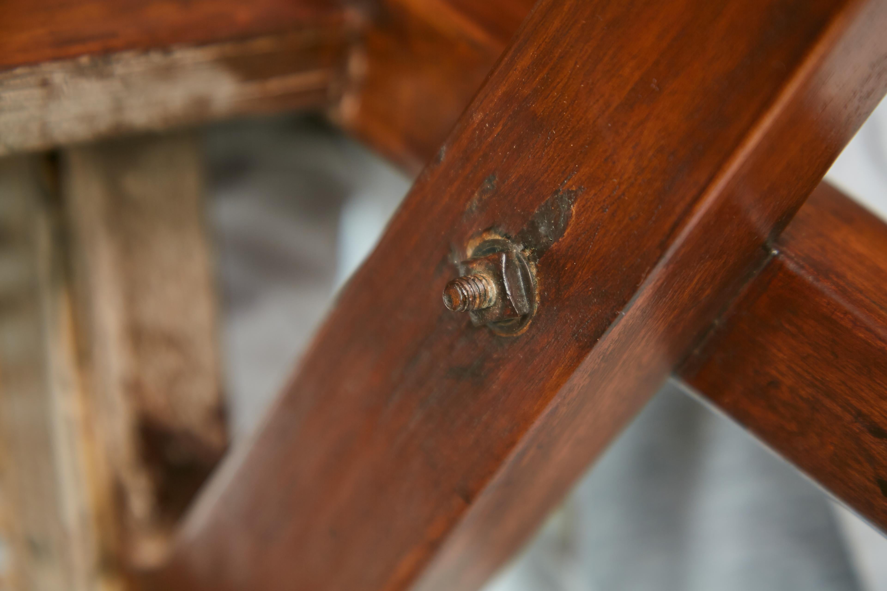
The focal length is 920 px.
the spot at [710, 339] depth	17.2 cm
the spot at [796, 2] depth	12.9 cm
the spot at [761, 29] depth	13.2 cm
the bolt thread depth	15.0 cm
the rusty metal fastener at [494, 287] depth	15.4 cm
